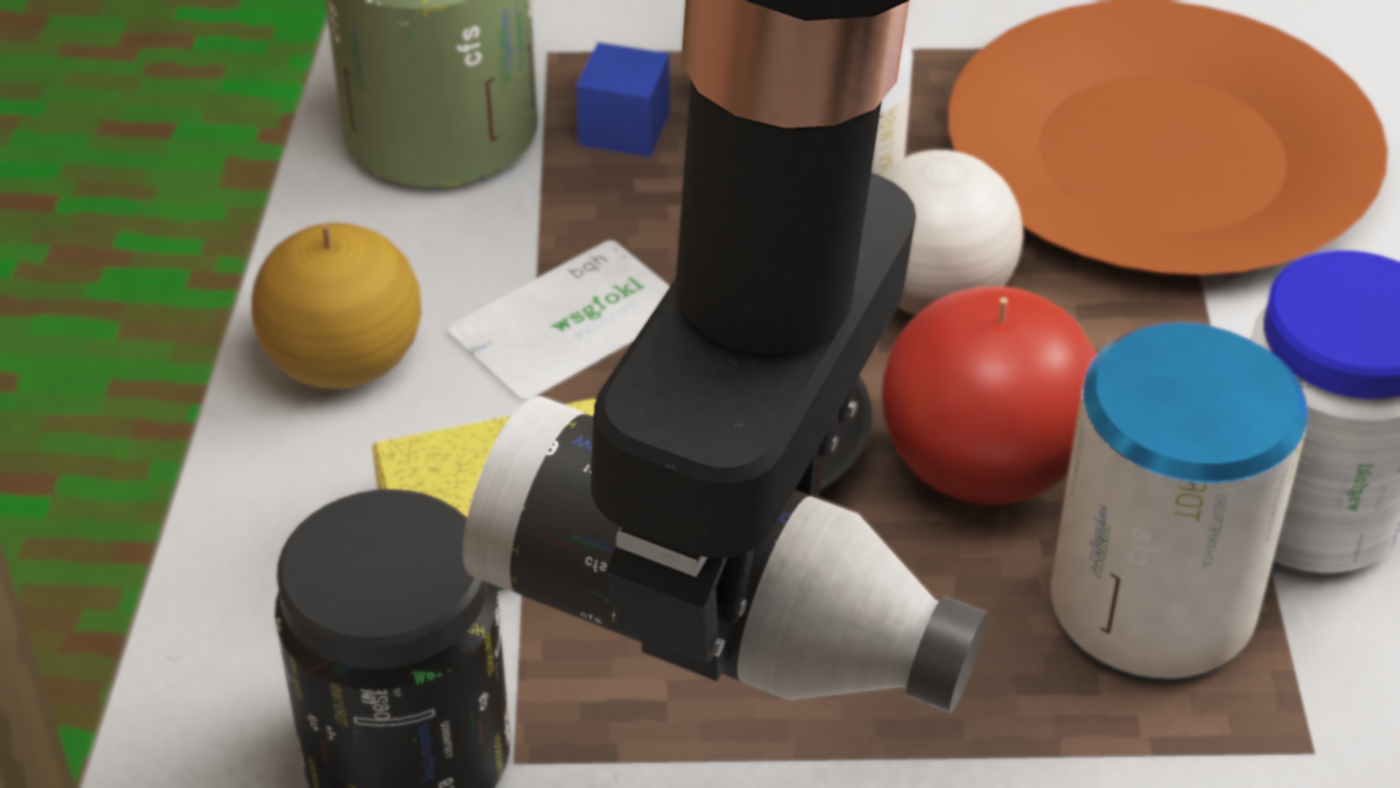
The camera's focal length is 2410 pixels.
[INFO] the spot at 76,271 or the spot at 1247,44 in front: The spot at 1247,44
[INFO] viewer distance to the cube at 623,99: 103.5 cm
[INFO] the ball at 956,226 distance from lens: 93.4 cm
